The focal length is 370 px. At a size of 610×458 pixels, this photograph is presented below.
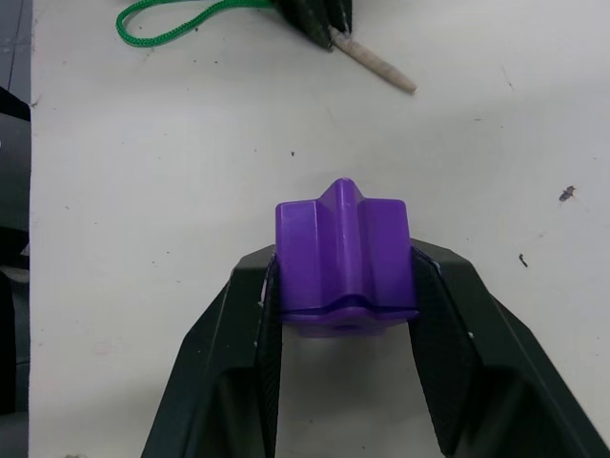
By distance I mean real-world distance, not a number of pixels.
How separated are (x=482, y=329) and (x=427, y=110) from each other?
0.092 m

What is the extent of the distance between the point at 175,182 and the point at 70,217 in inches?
1.34

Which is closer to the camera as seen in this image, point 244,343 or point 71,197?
point 244,343

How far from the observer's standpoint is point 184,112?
0.135 meters

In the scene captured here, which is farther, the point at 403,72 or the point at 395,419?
the point at 403,72

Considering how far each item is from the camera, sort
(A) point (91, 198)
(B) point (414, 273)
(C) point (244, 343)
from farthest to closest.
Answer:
(A) point (91, 198) → (B) point (414, 273) → (C) point (244, 343)

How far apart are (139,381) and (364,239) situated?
0.232 ft

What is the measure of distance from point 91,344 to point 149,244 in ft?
0.104

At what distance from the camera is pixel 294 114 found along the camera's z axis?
134 mm

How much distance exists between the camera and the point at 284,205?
0.090m

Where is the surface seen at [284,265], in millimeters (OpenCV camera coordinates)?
(-5, 9, 84)

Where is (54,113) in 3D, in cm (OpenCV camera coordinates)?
(-9.0, -4.1, 13.4)

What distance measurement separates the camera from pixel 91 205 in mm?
118

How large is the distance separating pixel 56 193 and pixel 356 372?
0.108 m

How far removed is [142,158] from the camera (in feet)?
0.415

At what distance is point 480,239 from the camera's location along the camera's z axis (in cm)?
11.4

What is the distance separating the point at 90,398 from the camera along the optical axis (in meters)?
0.097

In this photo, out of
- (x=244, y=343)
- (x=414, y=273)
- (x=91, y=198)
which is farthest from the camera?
(x=91, y=198)

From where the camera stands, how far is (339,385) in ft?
0.313

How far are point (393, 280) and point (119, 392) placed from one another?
0.252ft

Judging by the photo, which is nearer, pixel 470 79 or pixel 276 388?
pixel 276 388

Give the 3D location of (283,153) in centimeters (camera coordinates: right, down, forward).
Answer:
(-0.7, -2.5, 12.7)

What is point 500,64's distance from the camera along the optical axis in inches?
5.55
